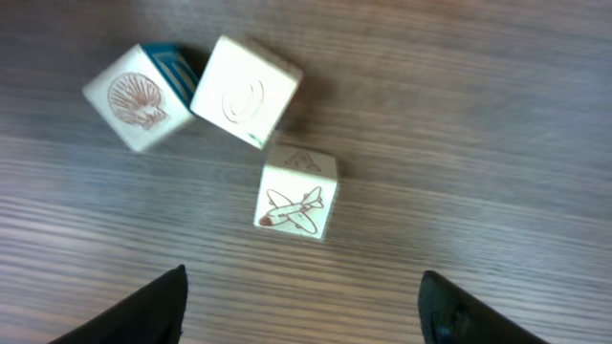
Could you estimate how far the surface at (260,31) is from the camera? Answer: 12.8 centimetres.
How far back from the lens is the surface at (251,179)? Answer: 15.7 centimetres.
Depth to the surface at (23,234), please. Answer: 18.2 centimetres.
